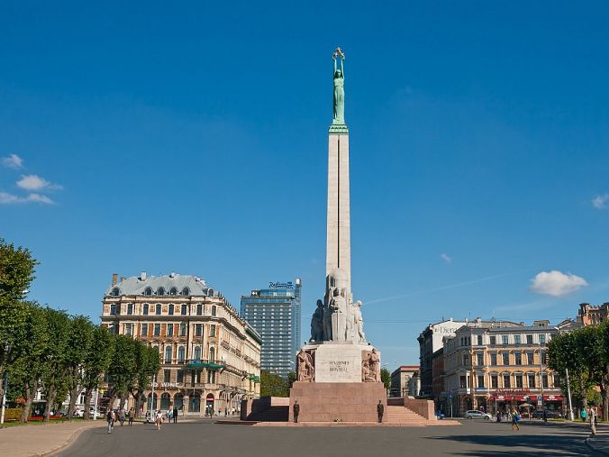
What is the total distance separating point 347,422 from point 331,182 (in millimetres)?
19411

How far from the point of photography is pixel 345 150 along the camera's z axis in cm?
5327

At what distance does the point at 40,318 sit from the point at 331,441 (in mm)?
30672

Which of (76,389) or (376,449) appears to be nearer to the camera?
(376,449)

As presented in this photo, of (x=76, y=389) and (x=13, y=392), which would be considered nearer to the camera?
(x=76, y=389)

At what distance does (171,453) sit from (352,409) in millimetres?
18498

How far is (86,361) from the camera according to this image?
212ft

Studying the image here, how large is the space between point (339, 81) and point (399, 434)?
32.3m

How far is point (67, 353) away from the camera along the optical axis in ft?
194

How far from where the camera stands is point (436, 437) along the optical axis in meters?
33.1

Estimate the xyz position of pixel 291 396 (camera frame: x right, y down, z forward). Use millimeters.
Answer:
(-817, 10753, 42422)

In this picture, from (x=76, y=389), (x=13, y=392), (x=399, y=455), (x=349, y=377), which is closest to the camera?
(x=399, y=455)

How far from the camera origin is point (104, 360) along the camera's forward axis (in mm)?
64817

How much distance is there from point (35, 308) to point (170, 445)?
91.3ft

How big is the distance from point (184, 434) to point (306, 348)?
11.2m

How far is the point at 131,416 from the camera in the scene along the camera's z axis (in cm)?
5455

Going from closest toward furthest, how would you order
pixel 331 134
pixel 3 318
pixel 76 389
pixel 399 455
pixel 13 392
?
pixel 399 455 → pixel 3 318 → pixel 331 134 → pixel 76 389 → pixel 13 392

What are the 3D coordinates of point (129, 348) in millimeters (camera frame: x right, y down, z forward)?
(-19323, 13253, 74114)

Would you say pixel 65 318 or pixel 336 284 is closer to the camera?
pixel 336 284

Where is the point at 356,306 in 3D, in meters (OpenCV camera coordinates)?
(3.80, 5.72, 47.99)

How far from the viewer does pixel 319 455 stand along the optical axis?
22928 mm

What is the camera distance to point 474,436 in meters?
36.2

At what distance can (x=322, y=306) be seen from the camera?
48.1m
